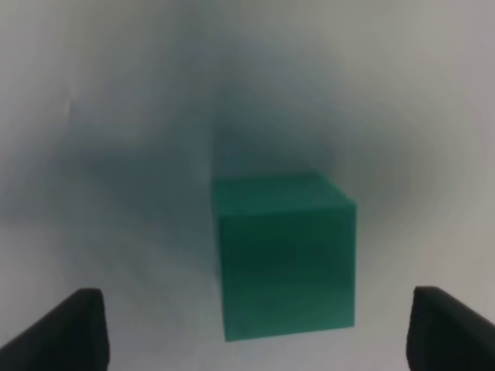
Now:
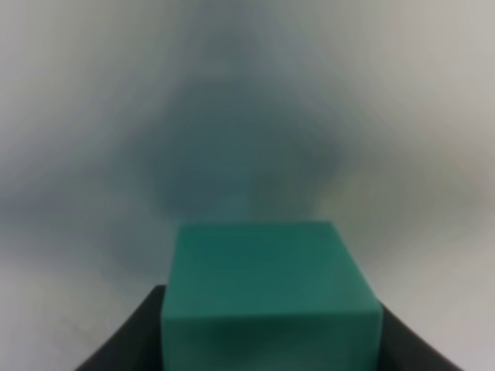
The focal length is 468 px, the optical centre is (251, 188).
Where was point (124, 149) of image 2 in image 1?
[182, 104]
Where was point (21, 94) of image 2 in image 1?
[108, 48]
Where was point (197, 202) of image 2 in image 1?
[234, 156]
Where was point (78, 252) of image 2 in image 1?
[129, 191]
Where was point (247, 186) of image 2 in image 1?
[275, 147]
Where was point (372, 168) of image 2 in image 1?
[375, 142]
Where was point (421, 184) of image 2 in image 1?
[412, 160]
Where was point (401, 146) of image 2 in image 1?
[399, 126]
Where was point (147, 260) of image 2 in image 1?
[185, 205]
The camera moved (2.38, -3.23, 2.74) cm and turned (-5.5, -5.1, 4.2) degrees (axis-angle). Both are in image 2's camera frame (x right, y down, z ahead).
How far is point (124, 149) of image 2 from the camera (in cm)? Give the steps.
In image 1: (182, 104)
Lens distortion: small
Corrected for the turn = (182, 104) rotated by (5.5, 5.1, -4.2) degrees = (215, 62)
Shift in x = 215 - 124 = 91 px
Pixels from centre = 215 - 251 = -36 px
Depth = (focal length · move right - pixels from centre · move ahead) / shift = (468 · 2.38 - (-36) · 2.74) / 91 = (1113.84 - (-98.64)) / 91 = 1212.48 / 91 = 13.3 cm
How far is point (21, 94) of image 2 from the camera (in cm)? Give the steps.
In image 1: (108, 48)
Lens distortion: small
Corrected for the turn = (108, 48) rotated by (5.5, 5.1, -4.2) degrees = (137, 11)
Shift in x = 137 - 21 = 116 px
Pixels from centre = 137 - 251 = -114 px
Depth = (focal length · move right - pixels from centre · move ahead) / shift = (468 · 2.38 - (-114) · 2.74) / 116 = (1113.84 - (-312.36)) / 116 = 1426.2 / 116 = 12.3 cm
